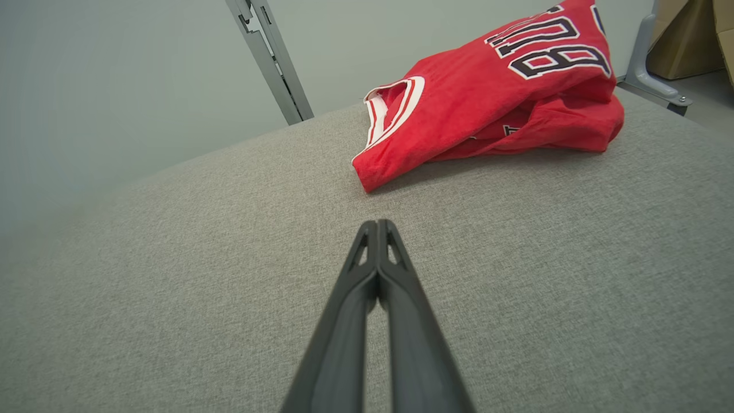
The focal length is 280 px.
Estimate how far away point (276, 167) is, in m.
0.32
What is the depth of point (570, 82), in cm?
19.4
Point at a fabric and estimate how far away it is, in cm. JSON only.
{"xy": [167, 285], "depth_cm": 22.8}
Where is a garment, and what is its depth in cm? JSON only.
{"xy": [508, 95], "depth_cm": 20.5}
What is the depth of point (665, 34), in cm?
81.7
